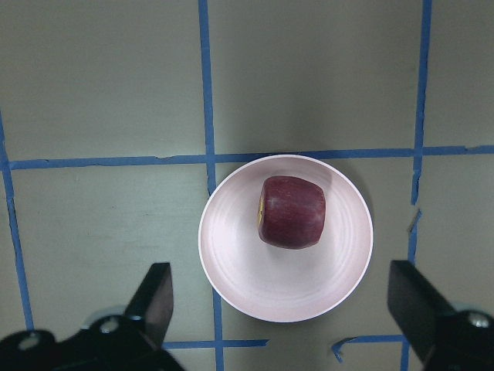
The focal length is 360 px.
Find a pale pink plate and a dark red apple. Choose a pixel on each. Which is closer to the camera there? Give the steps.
Pale pink plate: pixel (273, 284), depth ≈ 43.9 cm
Dark red apple: pixel (292, 202), depth ≈ 34.9 cm
Depths: 34.9 < 43.9
Closer: dark red apple
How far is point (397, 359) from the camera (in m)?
0.470
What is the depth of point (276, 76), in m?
0.402
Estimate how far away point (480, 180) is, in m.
0.425
